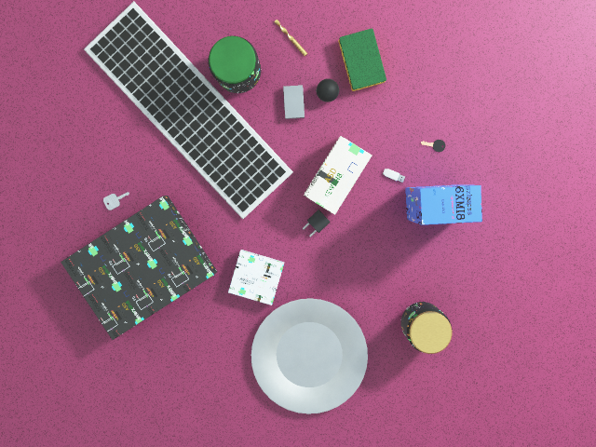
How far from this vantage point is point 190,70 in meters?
1.463

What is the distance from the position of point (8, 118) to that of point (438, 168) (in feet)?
2.681

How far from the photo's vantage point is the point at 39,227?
1.496 m

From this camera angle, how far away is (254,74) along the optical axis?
4.476 feet

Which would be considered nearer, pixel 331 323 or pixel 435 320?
pixel 435 320

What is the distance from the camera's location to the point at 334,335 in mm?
1503

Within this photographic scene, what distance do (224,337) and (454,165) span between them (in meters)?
0.548

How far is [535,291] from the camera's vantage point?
59.14 inches

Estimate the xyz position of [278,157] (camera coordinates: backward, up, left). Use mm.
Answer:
(-1475, 123, 36)

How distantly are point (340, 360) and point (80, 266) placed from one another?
518mm

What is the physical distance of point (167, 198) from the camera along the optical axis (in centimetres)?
146.1

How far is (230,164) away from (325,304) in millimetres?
318

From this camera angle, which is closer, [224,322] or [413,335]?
[413,335]

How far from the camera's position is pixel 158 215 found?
1.434 m

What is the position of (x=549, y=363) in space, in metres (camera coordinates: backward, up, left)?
(-1.510, -0.269, -0.484)

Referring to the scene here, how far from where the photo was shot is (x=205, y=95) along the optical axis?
146.8 centimetres
